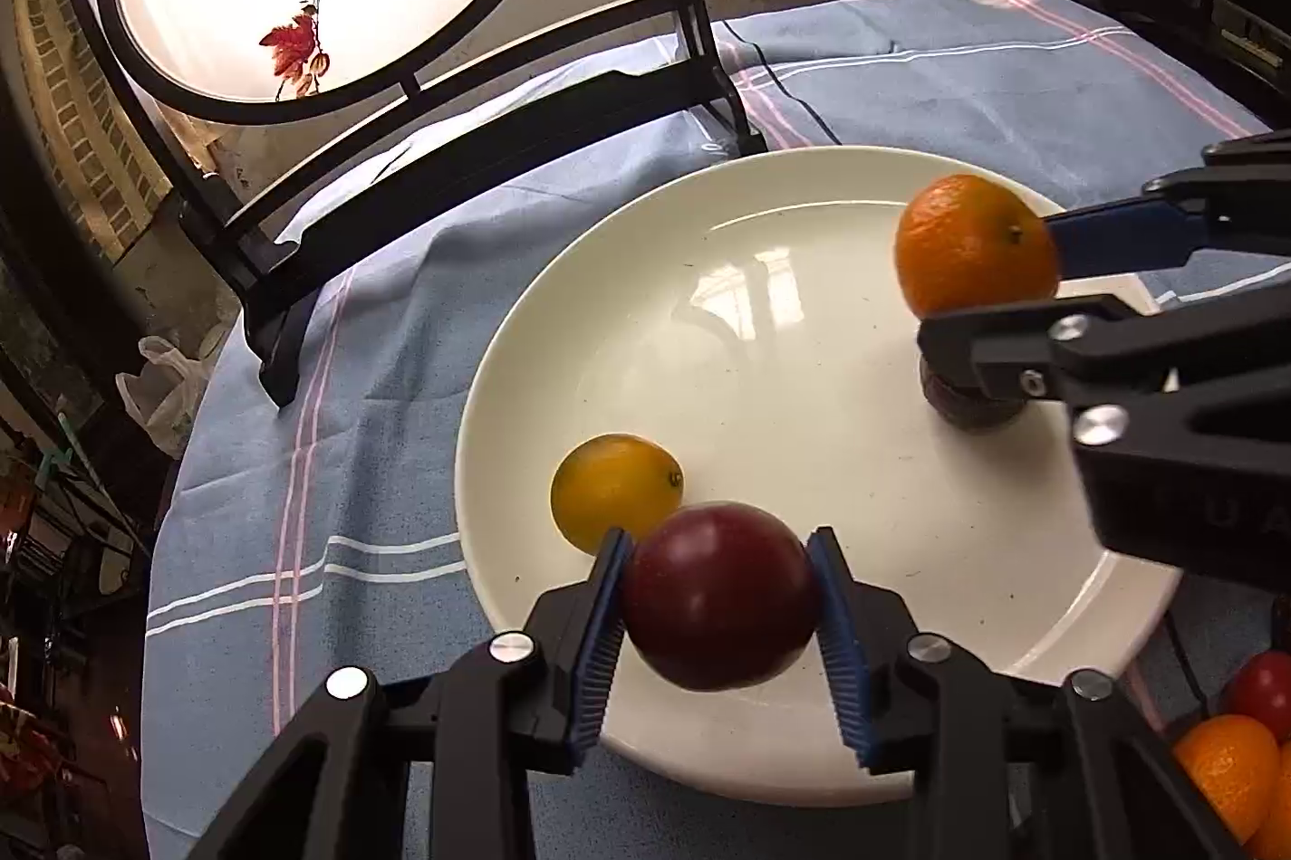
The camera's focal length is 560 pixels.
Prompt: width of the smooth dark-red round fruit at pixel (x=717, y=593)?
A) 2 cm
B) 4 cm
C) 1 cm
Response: B

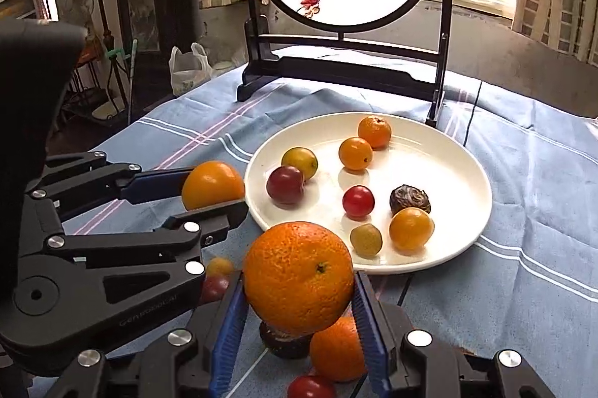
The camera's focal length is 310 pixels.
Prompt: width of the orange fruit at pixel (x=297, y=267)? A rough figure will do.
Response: 4 cm

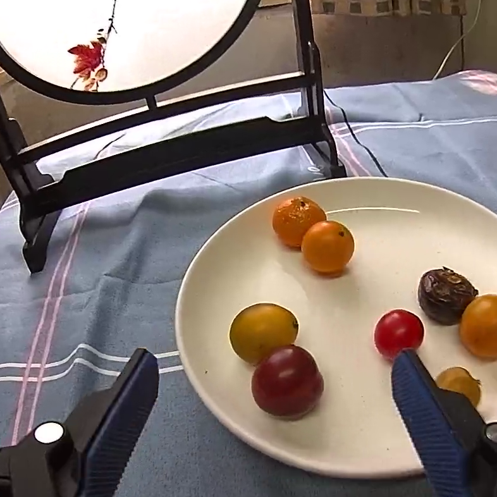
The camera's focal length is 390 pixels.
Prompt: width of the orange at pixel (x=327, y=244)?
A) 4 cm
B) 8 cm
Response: A

